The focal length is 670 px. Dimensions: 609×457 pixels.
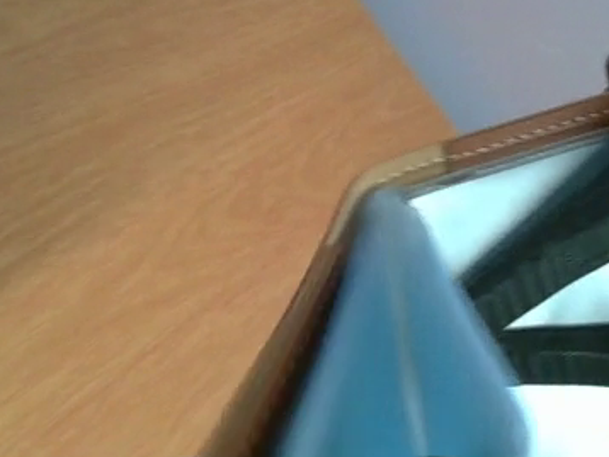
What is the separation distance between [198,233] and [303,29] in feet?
0.778

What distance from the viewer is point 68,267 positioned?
1.184 feet

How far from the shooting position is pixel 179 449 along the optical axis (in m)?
0.352

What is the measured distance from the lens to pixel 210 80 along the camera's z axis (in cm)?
48.1

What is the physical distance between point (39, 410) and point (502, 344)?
0.847ft

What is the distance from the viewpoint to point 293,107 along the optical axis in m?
0.520

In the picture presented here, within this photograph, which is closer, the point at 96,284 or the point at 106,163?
the point at 96,284

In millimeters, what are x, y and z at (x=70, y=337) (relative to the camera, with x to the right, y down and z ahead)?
(-122, 57, 345)

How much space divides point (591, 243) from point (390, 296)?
0.150 feet

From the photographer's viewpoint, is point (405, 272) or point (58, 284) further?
point (58, 284)

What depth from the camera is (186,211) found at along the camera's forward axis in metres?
0.421

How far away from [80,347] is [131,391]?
1.40 inches

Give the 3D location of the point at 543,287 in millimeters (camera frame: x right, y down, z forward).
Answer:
(46, 12, 127)

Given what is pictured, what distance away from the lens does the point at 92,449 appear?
1.071 feet

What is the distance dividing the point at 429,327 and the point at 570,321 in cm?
5.4

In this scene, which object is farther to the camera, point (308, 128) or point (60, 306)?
point (308, 128)

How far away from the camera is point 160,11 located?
483 millimetres

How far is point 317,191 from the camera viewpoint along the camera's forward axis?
1.629 feet

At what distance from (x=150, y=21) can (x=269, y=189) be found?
0.144 meters

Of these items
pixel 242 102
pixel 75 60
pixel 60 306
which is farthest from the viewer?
pixel 242 102

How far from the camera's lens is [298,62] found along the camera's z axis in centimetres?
54.9

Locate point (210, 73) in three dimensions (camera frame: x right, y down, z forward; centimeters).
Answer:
(-6.8, -11.1, 48.5)

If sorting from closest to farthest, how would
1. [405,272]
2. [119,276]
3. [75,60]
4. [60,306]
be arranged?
[405,272] → [60,306] → [119,276] → [75,60]
